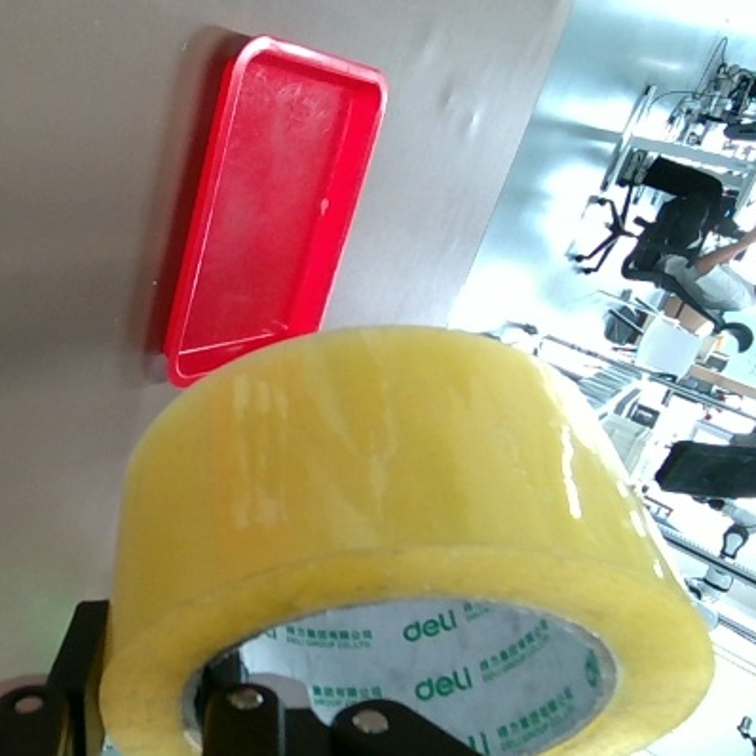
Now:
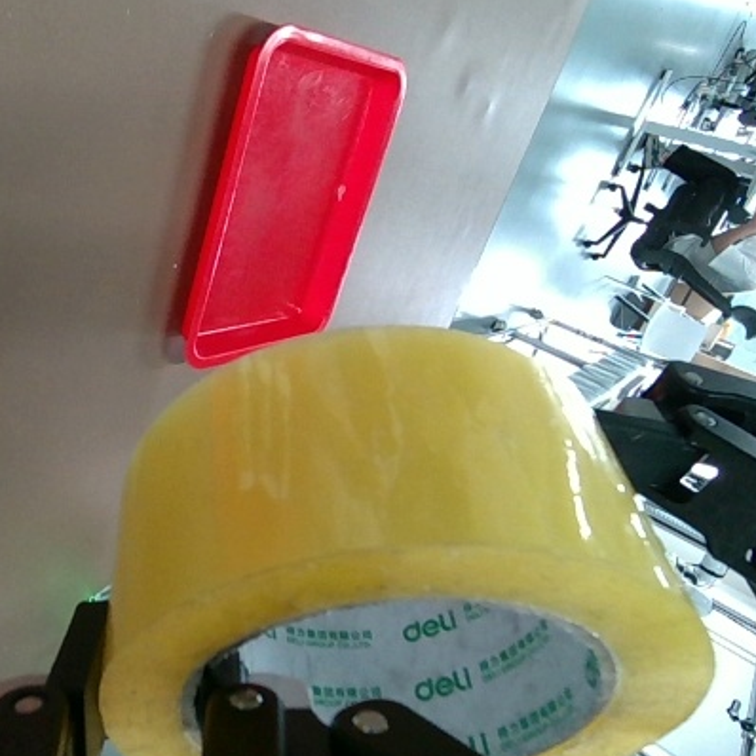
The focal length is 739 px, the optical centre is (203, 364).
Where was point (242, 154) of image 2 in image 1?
[219, 168]
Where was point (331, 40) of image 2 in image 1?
[308, 52]
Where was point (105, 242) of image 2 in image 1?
[80, 258]
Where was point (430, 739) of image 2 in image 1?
on the gripper
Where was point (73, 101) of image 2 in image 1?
[41, 114]
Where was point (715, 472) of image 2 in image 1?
moved
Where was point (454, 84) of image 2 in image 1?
[437, 97]
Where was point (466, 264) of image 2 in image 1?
[455, 279]
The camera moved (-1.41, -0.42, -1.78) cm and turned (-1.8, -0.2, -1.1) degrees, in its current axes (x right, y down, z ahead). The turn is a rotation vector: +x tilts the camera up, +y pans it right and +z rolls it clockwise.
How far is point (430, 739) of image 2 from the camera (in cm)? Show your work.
In image 1: it moves with the camera, so can't triangulate
Depth by eye ≈ 10.5 cm
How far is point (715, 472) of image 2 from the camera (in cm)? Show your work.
In image 1: it moved, so can't triangulate
Depth by eye ≈ 31.4 cm
